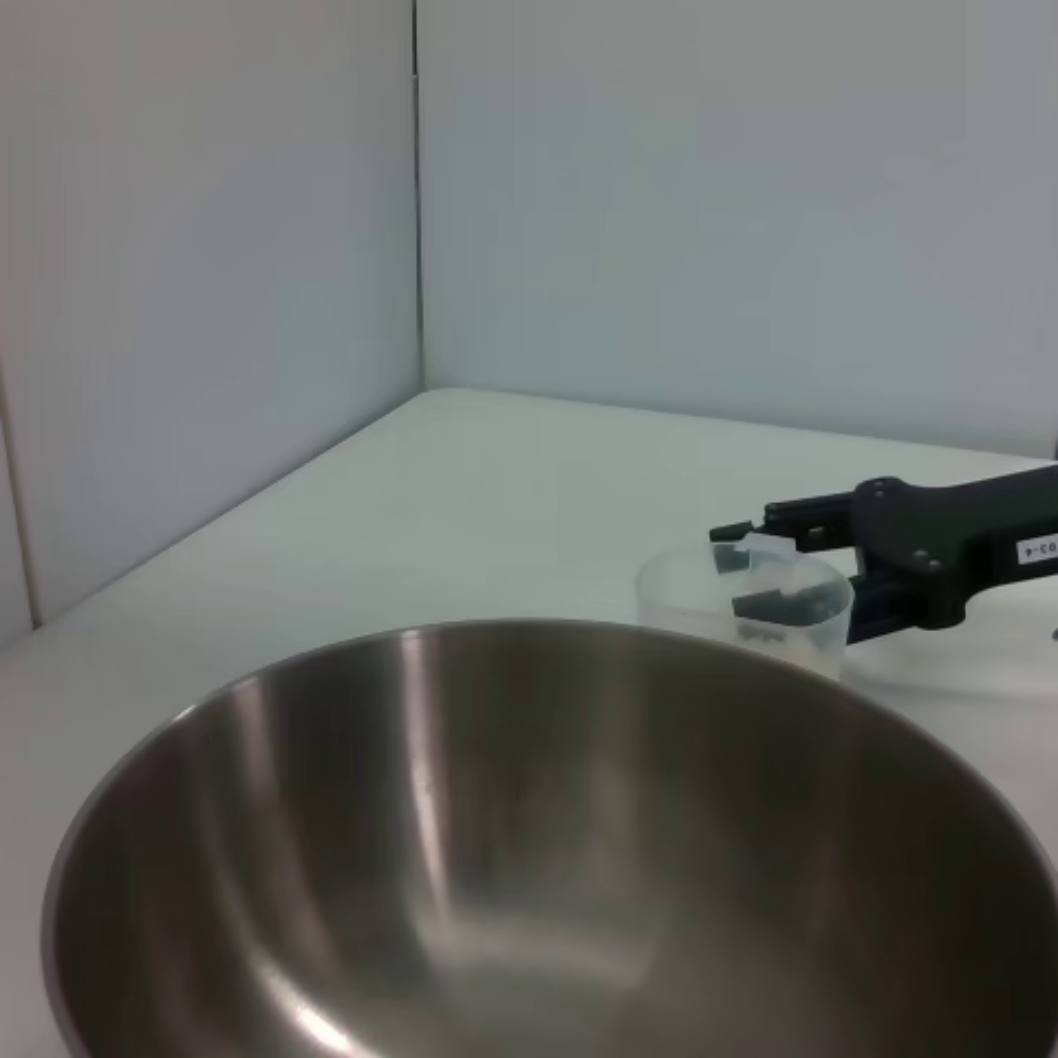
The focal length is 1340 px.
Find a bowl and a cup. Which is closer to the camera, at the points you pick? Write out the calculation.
Bowl: pixel (571, 862), depth ≈ 40.0 cm
Cup: pixel (748, 602), depth ≈ 48.9 cm
Compare the depths: 40.0 < 48.9
Closer to the camera: bowl
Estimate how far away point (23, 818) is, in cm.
47.0
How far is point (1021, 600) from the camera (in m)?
0.595
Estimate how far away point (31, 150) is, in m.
0.544
